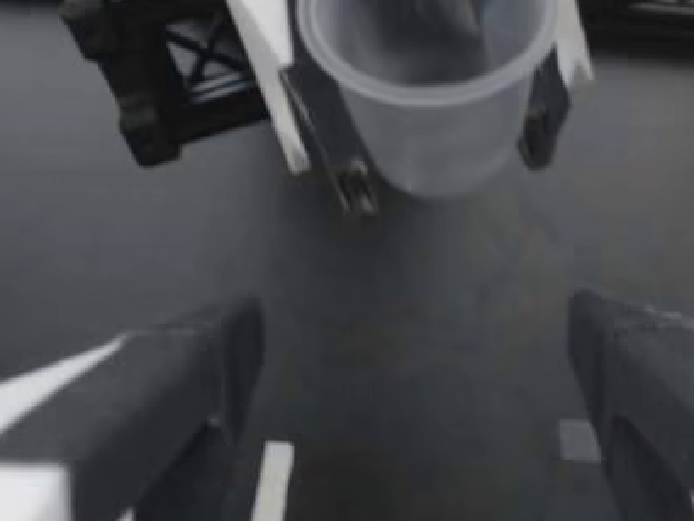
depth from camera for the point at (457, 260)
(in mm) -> Around 440 mm
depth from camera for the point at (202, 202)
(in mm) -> Around 466 mm
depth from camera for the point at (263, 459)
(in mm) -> Around 356 mm
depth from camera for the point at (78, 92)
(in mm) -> Around 528 mm
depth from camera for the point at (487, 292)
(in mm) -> Around 425 mm
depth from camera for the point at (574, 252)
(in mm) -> Around 446 mm
